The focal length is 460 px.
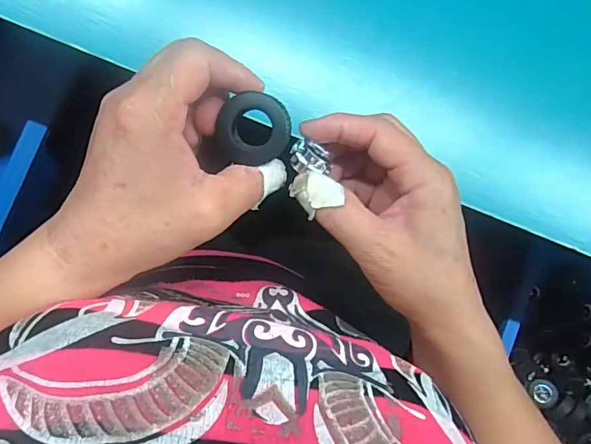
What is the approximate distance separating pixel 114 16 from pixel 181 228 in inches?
6.13

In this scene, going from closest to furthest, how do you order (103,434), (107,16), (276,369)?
(103,434) < (276,369) < (107,16)

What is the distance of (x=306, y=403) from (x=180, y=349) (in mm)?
60

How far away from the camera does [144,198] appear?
206 millimetres

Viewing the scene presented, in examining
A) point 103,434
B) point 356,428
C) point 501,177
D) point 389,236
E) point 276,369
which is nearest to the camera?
point 103,434

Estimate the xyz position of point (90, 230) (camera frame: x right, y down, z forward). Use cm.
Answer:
(-9.3, 0.4, 20.6)

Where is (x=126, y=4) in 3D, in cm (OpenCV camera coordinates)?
(-10.4, -13.4, 27.9)

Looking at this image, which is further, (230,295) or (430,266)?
(230,295)

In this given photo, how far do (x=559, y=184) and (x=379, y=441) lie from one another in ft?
0.814

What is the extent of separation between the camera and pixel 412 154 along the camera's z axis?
0.780 feet

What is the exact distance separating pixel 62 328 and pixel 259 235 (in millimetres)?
294

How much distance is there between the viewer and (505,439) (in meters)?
0.277

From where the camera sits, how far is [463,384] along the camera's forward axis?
0.265m

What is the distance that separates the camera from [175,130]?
207 millimetres

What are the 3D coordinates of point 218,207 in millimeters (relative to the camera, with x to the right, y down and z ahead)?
(-37, -7, 217)

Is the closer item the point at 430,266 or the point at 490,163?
the point at 430,266

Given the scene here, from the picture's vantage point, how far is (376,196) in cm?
28.5

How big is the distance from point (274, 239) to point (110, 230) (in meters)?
0.279

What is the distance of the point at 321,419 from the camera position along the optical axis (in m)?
0.190

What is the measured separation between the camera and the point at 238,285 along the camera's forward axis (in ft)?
1.014

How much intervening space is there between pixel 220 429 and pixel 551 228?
0.894 feet

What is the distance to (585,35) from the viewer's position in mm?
391

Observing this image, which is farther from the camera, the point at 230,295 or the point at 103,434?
the point at 230,295
